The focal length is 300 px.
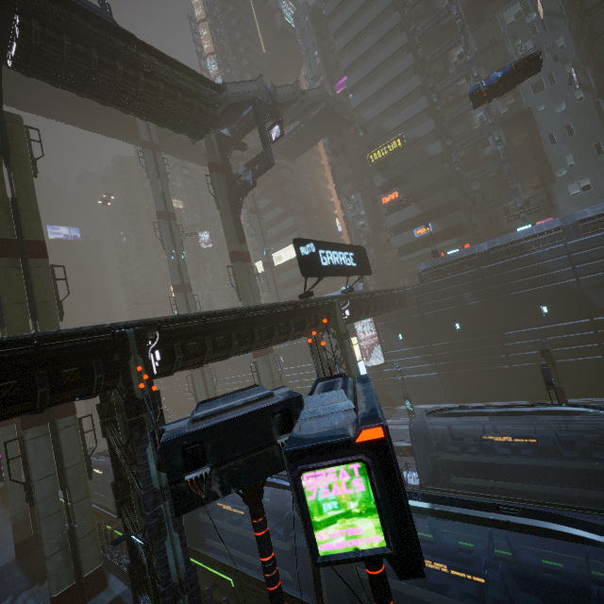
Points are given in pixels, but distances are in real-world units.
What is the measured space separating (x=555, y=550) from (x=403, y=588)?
7762mm

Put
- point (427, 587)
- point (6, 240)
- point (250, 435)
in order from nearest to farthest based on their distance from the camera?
point (250, 435) < point (427, 587) < point (6, 240)

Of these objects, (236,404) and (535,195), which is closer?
(236,404)

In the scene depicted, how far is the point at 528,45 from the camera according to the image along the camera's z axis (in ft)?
108

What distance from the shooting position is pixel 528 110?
34312 mm

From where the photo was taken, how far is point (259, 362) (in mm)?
27172

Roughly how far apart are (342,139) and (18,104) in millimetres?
39186

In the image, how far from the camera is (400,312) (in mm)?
31625

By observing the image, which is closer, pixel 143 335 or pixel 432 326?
pixel 143 335

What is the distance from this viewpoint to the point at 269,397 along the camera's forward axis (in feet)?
19.4

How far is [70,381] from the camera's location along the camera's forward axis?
916 centimetres

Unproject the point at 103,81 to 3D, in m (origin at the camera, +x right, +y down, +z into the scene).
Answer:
(-12.08, -13.40, 18.36)

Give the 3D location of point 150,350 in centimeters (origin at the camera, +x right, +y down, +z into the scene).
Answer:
(-564, 181, 1125)

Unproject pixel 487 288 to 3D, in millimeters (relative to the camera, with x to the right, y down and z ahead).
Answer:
(16388, -1209, 26688)

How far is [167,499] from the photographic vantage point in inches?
402

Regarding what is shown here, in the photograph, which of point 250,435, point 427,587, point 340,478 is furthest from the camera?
point 427,587

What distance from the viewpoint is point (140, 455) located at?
392 inches

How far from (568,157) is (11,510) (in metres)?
58.0

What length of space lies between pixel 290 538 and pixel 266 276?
3819cm

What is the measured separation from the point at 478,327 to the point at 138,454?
91.4 ft

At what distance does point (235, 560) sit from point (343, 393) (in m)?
14.6

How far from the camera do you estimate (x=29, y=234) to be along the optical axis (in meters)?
17.1

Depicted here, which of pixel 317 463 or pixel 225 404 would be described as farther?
pixel 225 404
